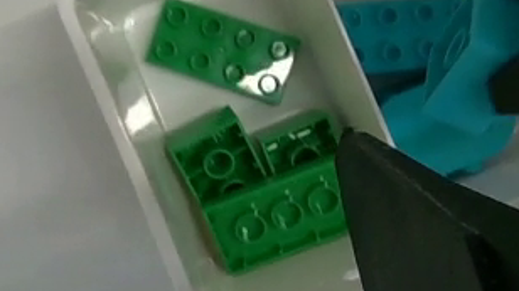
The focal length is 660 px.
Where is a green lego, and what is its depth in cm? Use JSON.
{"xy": [245, 58], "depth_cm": 29.6}
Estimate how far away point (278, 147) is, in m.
0.283
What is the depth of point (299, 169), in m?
0.273
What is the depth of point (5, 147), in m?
0.304
